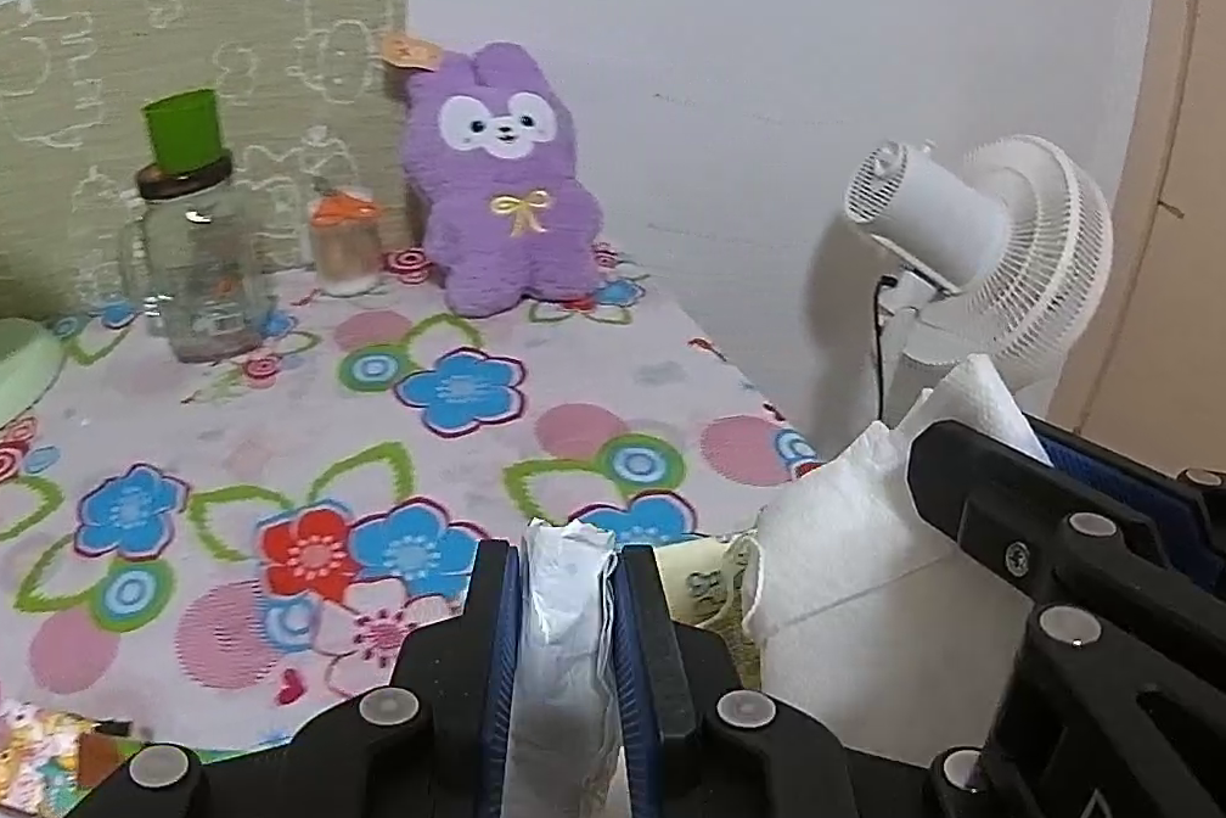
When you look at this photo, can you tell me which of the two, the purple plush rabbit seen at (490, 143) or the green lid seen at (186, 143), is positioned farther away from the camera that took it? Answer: the purple plush rabbit
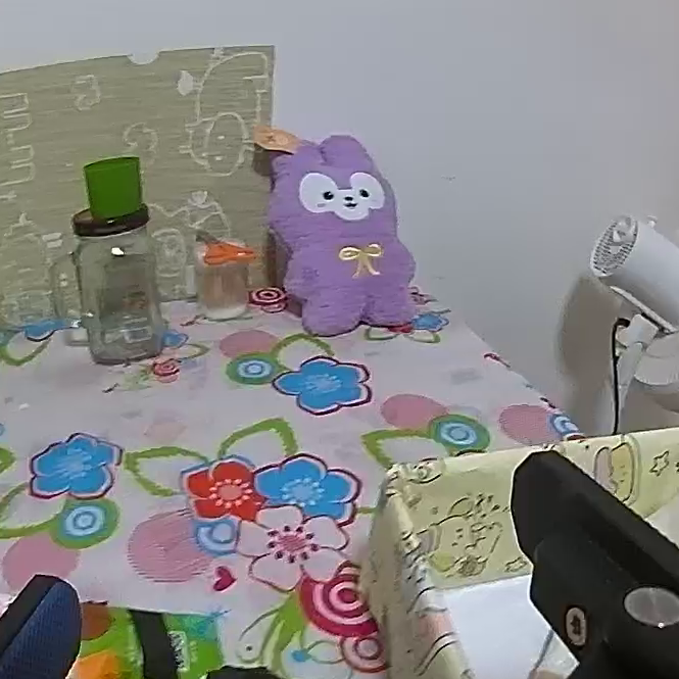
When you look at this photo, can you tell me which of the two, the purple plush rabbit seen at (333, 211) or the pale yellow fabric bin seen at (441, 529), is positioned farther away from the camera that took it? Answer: the purple plush rabbit
